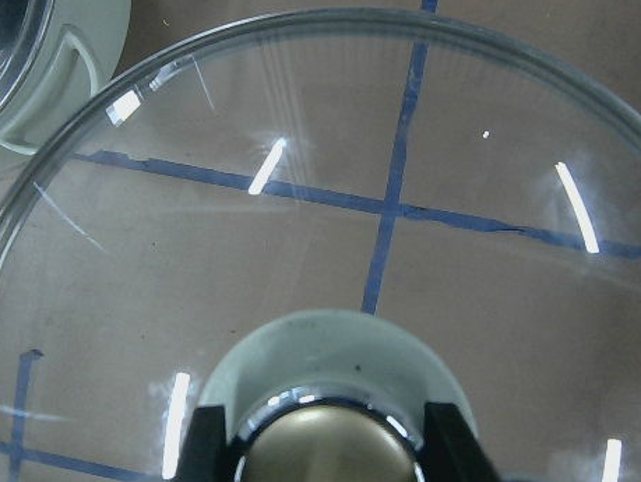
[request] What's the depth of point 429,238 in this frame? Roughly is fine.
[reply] It's roughly 18 in from the lens.
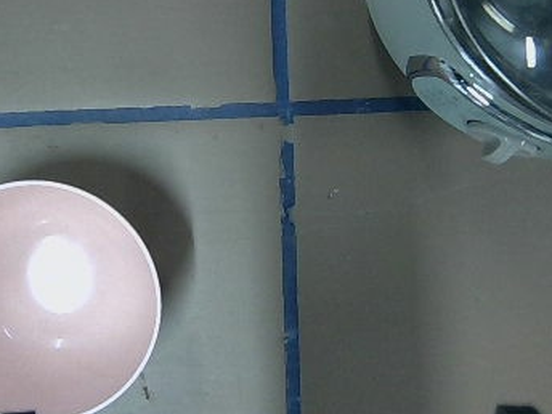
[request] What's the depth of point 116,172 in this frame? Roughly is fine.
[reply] It's roughly 20 in from the lens.
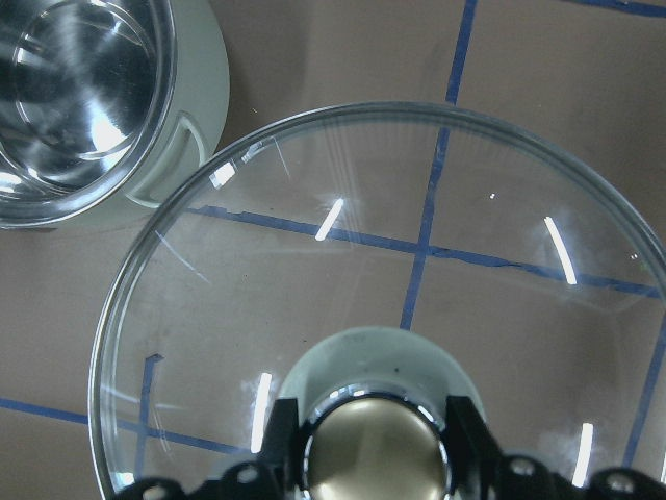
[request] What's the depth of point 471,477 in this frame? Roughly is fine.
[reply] It's roughly 5 in from the lens.
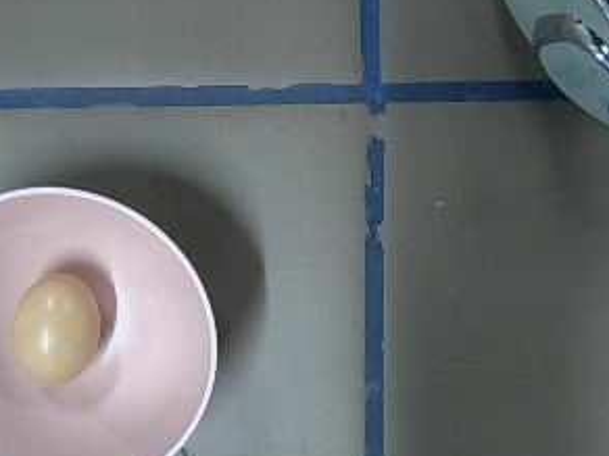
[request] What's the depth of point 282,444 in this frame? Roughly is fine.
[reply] It's roughly 20 in from the lens.
